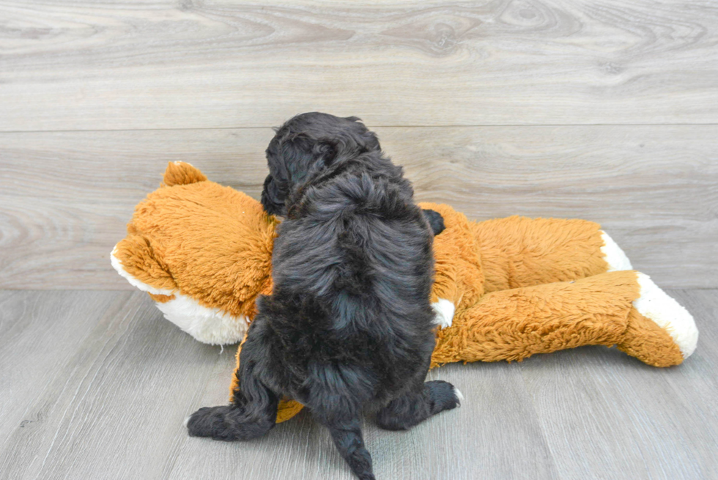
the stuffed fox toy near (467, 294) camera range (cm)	66.5
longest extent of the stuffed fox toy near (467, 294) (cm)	55.0
